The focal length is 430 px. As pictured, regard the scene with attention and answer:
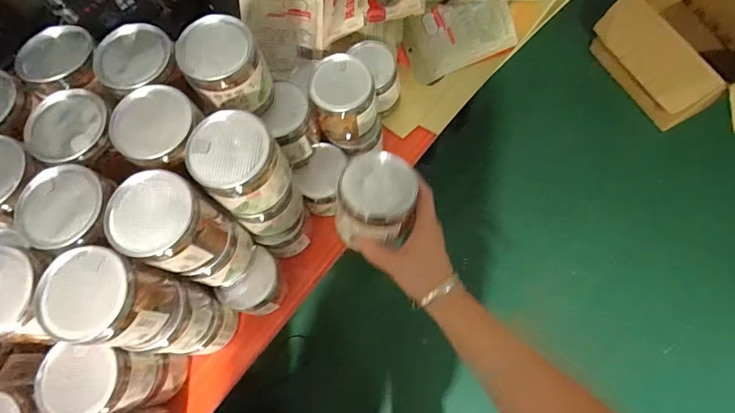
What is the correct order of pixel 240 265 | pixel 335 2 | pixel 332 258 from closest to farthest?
pixel 240 265 < pixel 332 258 < pixel 335 2

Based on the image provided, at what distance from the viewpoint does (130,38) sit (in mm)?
451

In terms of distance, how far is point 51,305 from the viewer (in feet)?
1.21

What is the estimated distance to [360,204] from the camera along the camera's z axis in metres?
0.44

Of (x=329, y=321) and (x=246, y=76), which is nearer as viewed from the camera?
(x=246, y=76)

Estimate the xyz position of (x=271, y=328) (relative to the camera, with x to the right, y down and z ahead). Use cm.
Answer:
(-13.6, 17.2, 60.9)

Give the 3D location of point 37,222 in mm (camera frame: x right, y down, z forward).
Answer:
(-304, 15, 396)

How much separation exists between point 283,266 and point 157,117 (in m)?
0.27

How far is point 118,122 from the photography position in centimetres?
41.5

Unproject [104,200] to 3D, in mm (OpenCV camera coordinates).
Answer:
(-242, -6, 395)

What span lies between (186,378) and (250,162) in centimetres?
34.4

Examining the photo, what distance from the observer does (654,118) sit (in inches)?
56.66

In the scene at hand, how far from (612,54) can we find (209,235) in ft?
4.97

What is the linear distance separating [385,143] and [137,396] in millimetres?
455

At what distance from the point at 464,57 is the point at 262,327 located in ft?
1.71

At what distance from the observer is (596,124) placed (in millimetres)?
1660

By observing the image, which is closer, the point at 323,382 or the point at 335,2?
the point at 335,2

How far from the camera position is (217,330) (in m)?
0.53

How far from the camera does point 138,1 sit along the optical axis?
0.49 metres

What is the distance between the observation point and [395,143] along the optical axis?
2.179 ft

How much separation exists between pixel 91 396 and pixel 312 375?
924mm

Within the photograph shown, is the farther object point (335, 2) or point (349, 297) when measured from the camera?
point (349, 297)

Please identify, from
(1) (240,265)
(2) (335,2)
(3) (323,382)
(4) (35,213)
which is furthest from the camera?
(3) (323,382)
